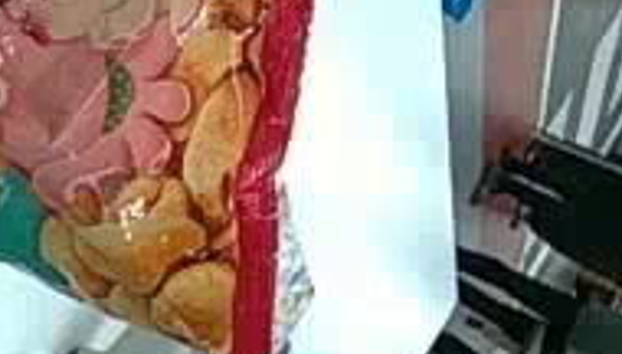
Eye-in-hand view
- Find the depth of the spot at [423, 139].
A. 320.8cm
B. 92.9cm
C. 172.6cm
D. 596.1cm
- B. 92.9cm
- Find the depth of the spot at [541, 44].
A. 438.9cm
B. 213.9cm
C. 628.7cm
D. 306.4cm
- A. 438.9cm
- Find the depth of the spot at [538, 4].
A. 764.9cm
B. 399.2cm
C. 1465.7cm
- B. 399.2cm
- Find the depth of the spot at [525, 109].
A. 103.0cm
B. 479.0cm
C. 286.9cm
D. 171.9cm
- B. 479.0cm
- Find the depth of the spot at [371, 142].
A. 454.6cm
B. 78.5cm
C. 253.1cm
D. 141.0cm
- B. 78.5cm
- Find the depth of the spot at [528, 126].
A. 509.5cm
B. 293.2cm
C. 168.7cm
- A. 509.5cm
